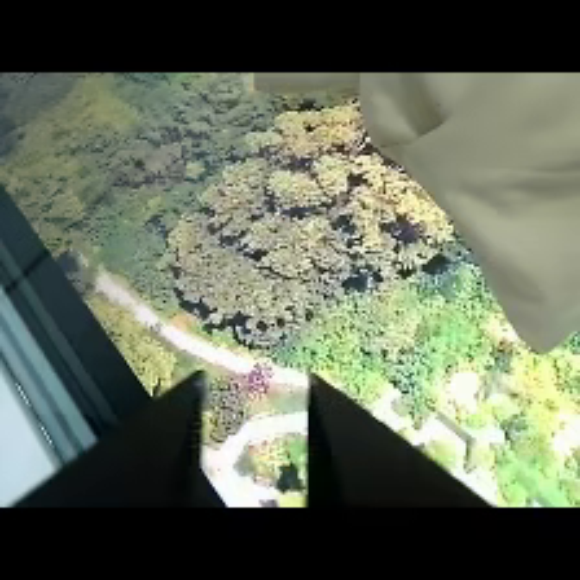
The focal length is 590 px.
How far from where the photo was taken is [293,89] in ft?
1.844

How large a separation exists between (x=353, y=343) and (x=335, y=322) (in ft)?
0.079

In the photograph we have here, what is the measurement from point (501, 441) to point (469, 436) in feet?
0.069

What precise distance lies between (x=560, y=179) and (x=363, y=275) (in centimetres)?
17.7

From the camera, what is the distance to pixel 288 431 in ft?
1.583

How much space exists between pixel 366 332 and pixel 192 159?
0.855 feet

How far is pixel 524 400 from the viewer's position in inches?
16.99

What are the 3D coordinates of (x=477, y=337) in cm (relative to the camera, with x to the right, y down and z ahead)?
(17.3, 1.3, 45.5)

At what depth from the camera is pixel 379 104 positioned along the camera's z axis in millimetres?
414

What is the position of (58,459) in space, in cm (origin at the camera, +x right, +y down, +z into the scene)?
(-17.8, 12.7, 54.6)

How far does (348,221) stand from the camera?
0.522m

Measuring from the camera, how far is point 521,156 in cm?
35.1

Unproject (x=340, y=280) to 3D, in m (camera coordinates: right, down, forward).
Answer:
(0.076, -0.035, 0.508)

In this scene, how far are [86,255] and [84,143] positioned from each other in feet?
0.462

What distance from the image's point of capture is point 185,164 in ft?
1.988

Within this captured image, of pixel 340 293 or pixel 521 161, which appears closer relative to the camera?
pixel 521 161

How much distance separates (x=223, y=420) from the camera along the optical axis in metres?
0.504

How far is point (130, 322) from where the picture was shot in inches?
22.38

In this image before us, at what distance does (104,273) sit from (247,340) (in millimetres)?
176
